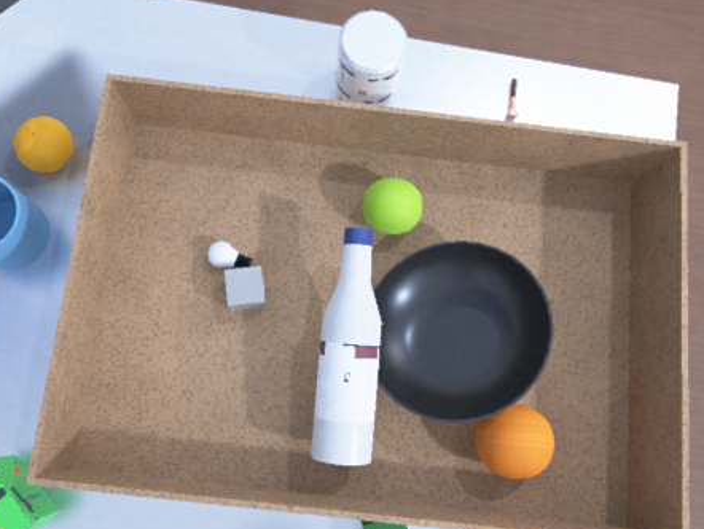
[request] What's the camera's distance to point (187, 204), in millimetres? A rough figure will do.
[reply] 825
[request] Verify: the box seen at (8, 496) has smaller depth from the camera than the bowl seen at (461, 332). Reply YES or NO.
[reply] YES
[request] How far back from the lens is the bottle seen at (348, 360), in millimetres? A rough figure will do.
[reply] 709
[request] Using depth, how far is the bottle seen at (348, 360) from point (187, 204), in millimetres? A rough figure will do.
[reply] 272
[request] Judging by depth only, is point (312, 163) nearer to the viewer than point (352, 306)? Reply YES or NO.
[reply] NO
[request] Depth estimate for point (51, 255), please. Give it in millimetres. A rough figure will do.
[reply] 807
